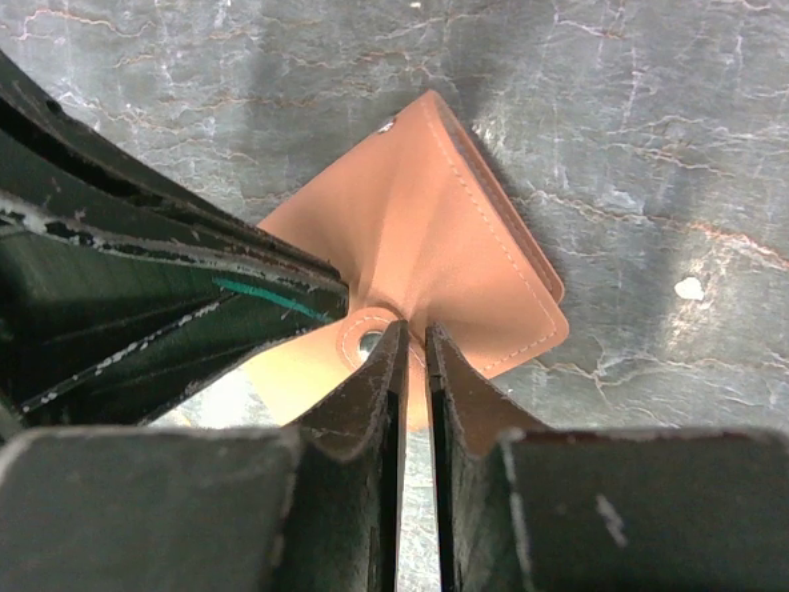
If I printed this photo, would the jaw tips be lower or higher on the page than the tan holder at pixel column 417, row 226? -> lower
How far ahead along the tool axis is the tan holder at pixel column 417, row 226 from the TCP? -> 0.9 in
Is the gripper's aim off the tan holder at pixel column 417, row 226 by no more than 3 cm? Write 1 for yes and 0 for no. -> 1
